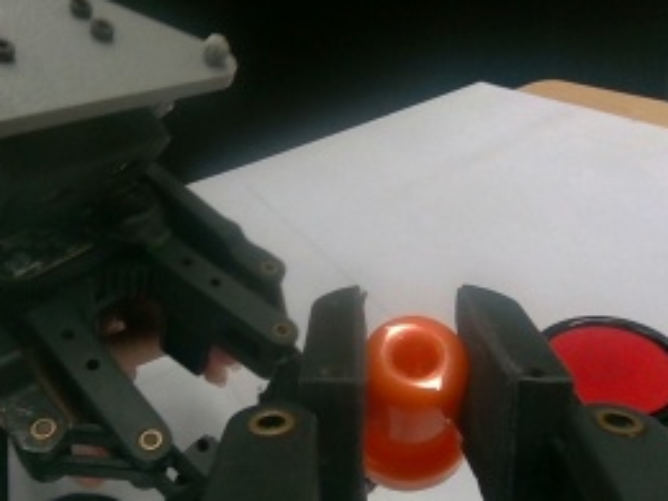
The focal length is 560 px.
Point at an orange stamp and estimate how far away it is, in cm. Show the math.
Position in the image: (409, 396)
Edges: (411, 490), (418, 318)
Apparent size = √((418 − 411)² + (490 − 318)²) = 172 px
Real size ≈ 2.9 cm
Distance = focal length × real size ÷ apparent size = 560 × 2.9 ÷ 172 = 9.4 cm
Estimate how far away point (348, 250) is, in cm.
37.0
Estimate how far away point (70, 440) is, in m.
0.13
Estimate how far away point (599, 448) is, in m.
0.07
